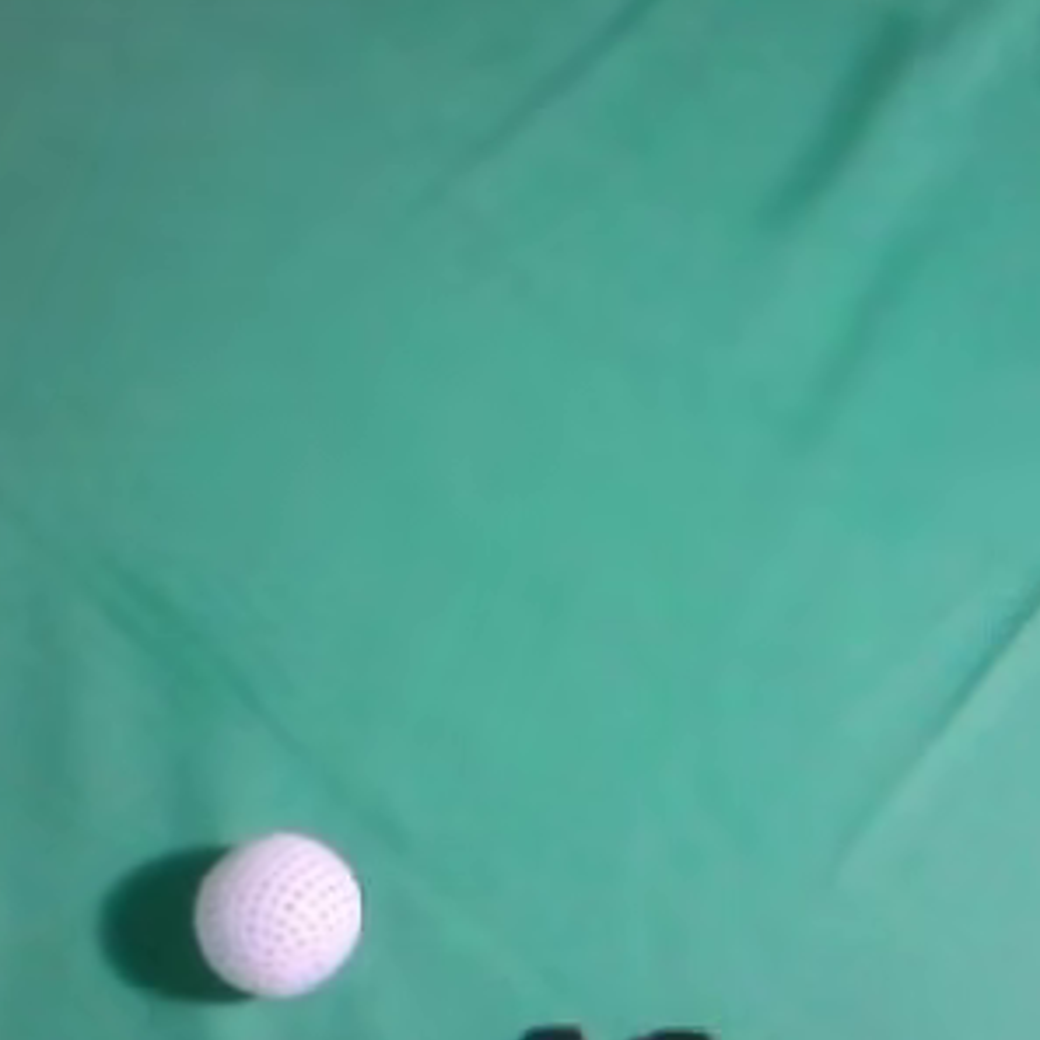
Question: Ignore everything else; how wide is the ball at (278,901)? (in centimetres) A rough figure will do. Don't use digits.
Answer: four centimetres

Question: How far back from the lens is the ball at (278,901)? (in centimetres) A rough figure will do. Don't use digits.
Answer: forty-two centimetres

